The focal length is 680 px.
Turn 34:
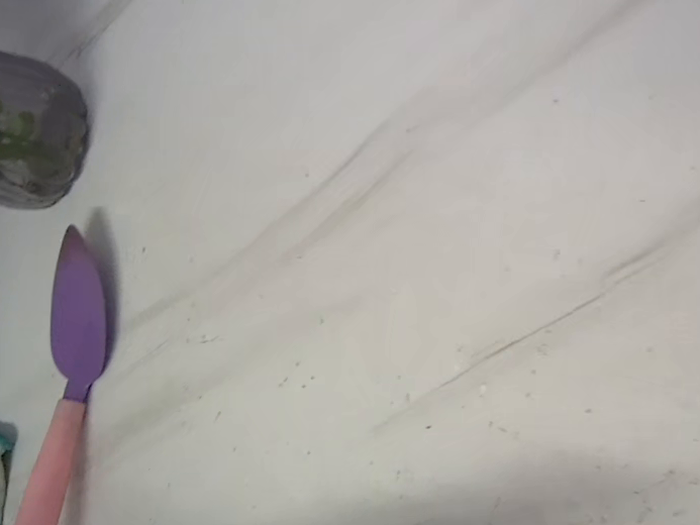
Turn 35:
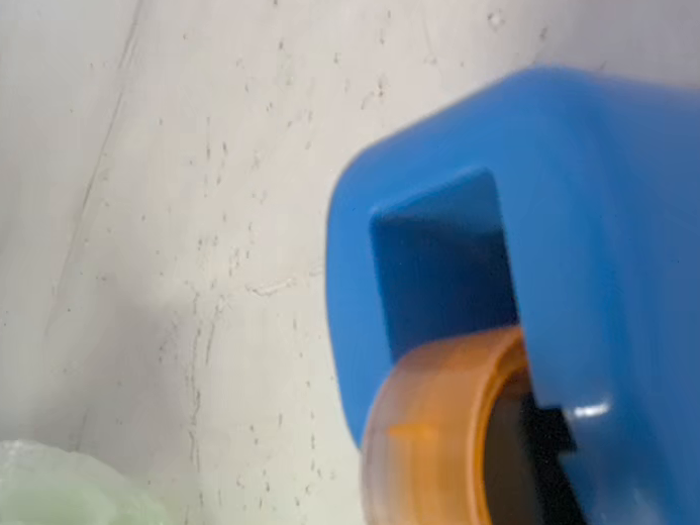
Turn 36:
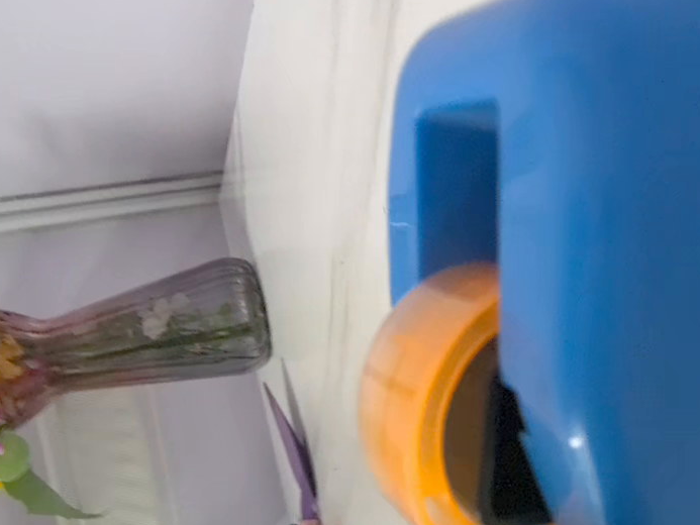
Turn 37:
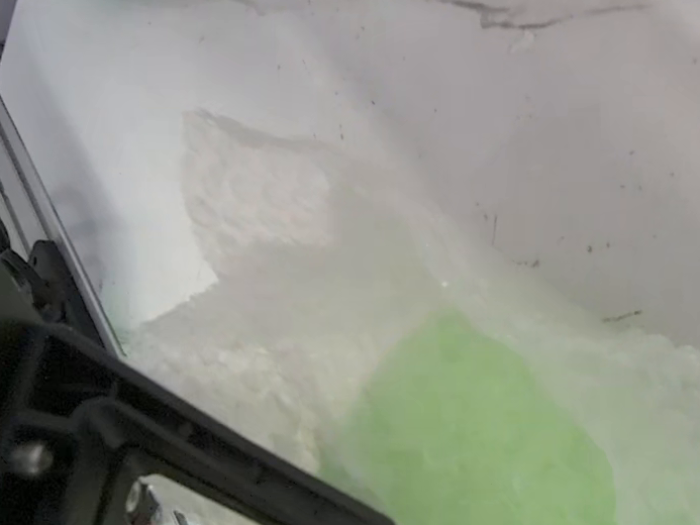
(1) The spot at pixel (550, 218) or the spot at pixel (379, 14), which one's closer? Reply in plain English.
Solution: Going with the spot at pixel (550, 218).
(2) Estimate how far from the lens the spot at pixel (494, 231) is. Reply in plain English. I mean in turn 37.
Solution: Roughly 0.235 m.
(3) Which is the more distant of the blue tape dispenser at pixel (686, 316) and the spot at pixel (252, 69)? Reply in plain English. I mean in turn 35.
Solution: The spot at pixel (252, 69), I'd say.
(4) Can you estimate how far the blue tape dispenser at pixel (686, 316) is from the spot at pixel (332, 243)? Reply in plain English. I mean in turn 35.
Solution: They're about 0.052 m apart.
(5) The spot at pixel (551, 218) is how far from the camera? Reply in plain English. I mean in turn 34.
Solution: Close to 0.285 m.
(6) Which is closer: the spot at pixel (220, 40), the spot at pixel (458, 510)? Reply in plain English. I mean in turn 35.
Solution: The spot at pixel (458, 510) is closer to the camera.
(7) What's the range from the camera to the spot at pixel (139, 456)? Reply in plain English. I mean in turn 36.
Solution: Looks like 0.719 m.
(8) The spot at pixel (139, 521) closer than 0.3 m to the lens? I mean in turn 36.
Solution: no
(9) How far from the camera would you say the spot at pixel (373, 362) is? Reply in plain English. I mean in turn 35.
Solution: The spot at pixel (373, 362) sits about 0.098 m away.
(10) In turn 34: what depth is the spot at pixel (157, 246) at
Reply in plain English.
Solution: The camera is 0.477 m from the spot at pixel (157, 246).
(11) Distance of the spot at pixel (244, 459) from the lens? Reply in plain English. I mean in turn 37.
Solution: Somewhere near 0.143 m.
